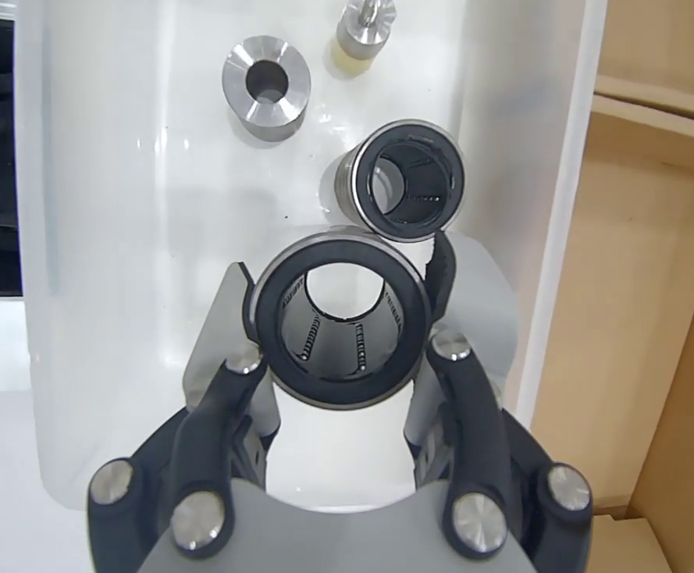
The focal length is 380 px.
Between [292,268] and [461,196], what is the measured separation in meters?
0.093

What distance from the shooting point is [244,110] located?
15.6cm

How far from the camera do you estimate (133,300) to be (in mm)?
223

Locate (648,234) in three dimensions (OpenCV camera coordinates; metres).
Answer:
(0.217, -0.037, 0.256)

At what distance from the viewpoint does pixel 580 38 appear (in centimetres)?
12.5

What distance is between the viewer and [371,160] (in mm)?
155

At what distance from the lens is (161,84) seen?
0.644ft

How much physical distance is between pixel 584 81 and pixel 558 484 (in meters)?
0.135

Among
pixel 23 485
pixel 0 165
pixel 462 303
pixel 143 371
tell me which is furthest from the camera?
pixel 23 485

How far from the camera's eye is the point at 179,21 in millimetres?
189

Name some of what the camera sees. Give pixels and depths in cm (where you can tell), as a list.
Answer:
- steel stud [366, 28]: 15.8 cm
- clear tray [104, 193]
- steel bush [266, 87]: 16.0 cm
- large bearing [337, 356]
- smaller bearing [408, 187]: 19.8 cm

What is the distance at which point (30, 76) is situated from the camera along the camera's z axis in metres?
0.111

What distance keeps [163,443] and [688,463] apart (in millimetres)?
383

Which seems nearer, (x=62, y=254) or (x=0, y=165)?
(x=62, y=254)

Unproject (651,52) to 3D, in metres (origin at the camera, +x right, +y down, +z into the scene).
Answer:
(0.200, -0.153, 0.221)

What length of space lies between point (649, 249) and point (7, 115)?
2.345 ft

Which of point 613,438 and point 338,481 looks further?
point 613,438

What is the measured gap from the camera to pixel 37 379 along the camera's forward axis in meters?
0.134
